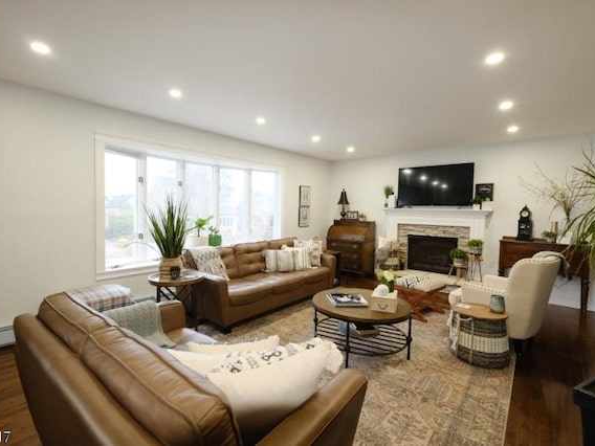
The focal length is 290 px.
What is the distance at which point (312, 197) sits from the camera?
21.4 feet

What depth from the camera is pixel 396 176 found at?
6006 millimetres

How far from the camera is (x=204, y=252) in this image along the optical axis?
3550mm

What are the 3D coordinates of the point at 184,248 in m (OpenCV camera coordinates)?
(-1.43, 0.32, 3.69)

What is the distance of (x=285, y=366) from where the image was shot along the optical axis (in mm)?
994

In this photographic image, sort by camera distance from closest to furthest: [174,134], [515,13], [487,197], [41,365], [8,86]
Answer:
[41,365] → [515,13] → [8,86] → [174,134] → [487,197]

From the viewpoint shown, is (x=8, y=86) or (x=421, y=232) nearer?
(x=8, y=86)

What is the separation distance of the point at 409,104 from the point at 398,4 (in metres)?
1.67

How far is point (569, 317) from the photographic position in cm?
405

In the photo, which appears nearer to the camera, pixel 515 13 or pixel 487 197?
pixel 515 13

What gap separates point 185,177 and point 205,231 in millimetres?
883

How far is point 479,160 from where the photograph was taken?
5125 mm

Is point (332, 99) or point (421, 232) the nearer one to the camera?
point (332, 99)

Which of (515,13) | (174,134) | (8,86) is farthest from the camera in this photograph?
(174,134)

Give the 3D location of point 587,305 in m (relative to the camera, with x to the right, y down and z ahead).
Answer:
(4.10, 1.16, 4.30)

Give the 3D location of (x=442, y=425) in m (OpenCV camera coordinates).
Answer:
(0.94, 1.31, 1.94)

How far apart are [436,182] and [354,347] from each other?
3717 mm

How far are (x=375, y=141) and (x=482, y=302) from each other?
2953mm

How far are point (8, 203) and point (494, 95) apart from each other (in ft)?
15.7

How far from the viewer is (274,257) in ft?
14.1

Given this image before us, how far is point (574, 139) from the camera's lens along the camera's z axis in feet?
14.4

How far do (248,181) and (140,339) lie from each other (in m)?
4.51

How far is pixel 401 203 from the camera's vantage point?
5.84 m
